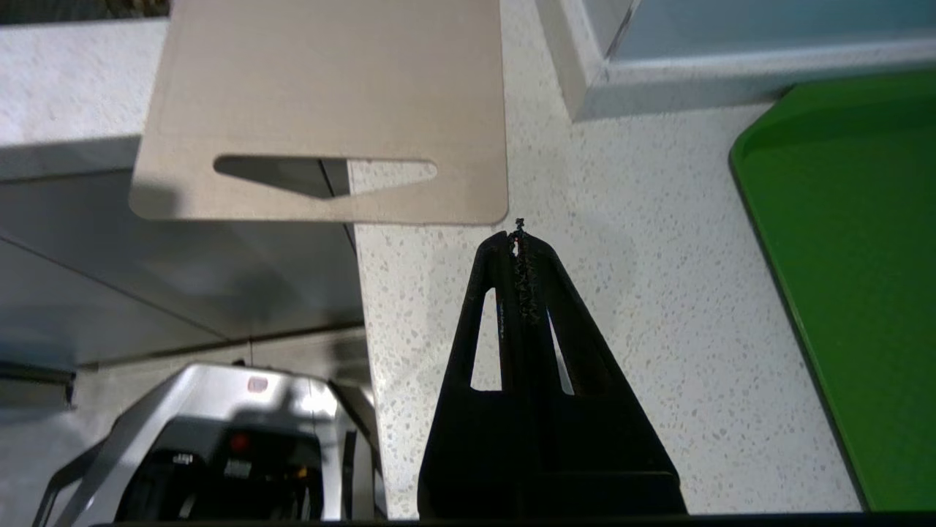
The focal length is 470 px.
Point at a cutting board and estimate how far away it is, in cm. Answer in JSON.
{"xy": [329, 103], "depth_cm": 33.6}
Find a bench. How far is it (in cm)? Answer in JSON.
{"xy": [629, 307], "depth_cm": 30.7}
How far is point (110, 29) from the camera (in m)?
0.34
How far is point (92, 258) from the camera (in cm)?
50.4
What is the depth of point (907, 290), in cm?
32.3
